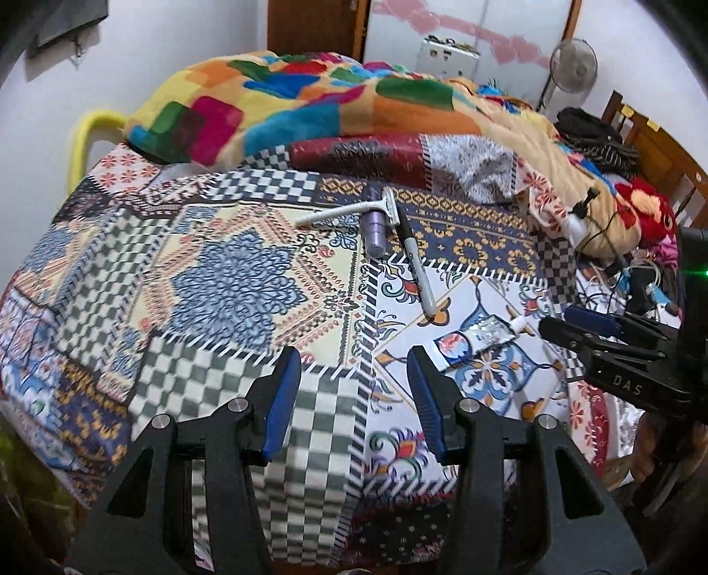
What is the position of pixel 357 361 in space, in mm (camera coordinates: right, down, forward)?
(2, 58, 201)

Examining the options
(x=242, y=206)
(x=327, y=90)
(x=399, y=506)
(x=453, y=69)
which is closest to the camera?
(x=399, y=506)

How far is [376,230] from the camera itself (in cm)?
25.4

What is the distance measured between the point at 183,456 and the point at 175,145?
0.592 metres

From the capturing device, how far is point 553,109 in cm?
120.1

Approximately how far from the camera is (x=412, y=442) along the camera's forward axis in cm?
16.9

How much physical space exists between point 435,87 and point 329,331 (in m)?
0.472

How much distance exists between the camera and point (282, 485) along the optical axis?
14.7 cm

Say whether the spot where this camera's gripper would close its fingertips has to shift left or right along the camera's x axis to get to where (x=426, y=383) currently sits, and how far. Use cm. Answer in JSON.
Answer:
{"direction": "right", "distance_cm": 2.7}

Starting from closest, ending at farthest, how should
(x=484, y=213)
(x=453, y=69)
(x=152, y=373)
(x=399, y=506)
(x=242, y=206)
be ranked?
(x=399, y=506) → (x=152, y=373) → (x=242, y=206) → (x=484, y=213) → (x=453, y=69)

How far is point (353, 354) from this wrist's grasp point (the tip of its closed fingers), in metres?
0.076

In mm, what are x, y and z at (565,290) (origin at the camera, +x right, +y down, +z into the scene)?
(332, 8, 333)

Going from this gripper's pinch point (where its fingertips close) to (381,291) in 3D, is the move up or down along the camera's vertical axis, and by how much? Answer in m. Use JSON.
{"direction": "up", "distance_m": 0.029}

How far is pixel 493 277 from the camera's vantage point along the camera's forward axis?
10.21 inches

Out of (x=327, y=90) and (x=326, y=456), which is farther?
(x=327, y=90)

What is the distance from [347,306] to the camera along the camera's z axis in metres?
0.227

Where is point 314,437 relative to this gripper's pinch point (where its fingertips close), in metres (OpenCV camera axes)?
(-0.028, 0.071, 0.036)

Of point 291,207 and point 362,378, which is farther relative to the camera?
point 291,207

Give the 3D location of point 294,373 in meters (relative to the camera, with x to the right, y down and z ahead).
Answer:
(-0.026, 0.039, 0.111)

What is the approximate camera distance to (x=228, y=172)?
32.6 centimetres

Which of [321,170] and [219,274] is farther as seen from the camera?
[321,170]

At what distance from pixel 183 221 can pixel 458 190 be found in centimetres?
38.0

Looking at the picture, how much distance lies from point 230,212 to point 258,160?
6.95 inches

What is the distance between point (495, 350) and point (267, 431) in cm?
20.8

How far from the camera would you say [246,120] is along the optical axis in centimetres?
42.7

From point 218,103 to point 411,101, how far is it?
38.8 centimetres

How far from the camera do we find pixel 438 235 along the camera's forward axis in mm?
284
